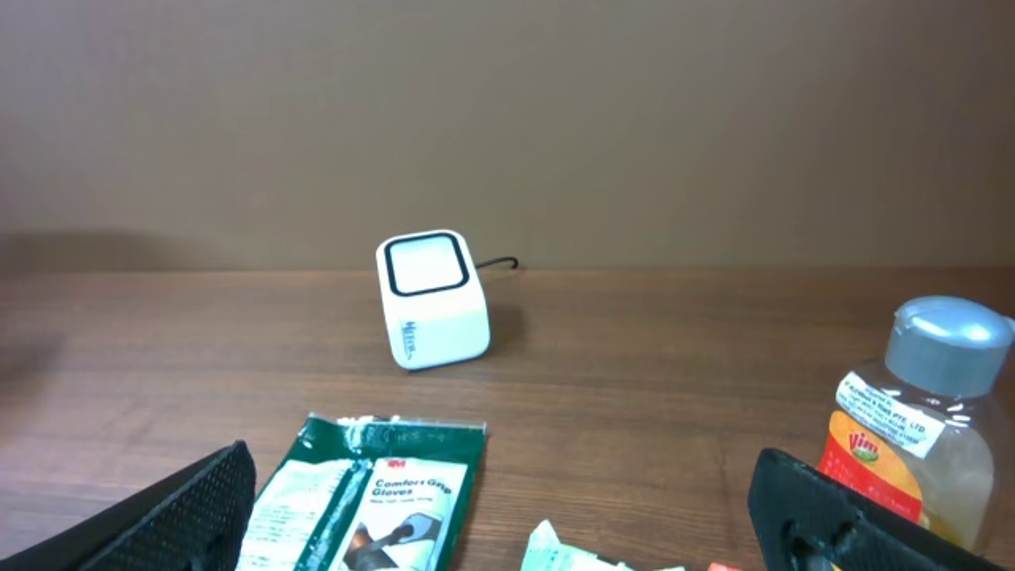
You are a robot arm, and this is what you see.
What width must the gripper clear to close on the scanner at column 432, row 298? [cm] about 8.9 centimetres
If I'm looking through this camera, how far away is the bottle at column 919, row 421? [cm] about 20.2 centimetres
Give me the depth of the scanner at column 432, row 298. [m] about 0.451 metres
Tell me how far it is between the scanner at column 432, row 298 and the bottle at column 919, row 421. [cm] about 33.9 centimetres
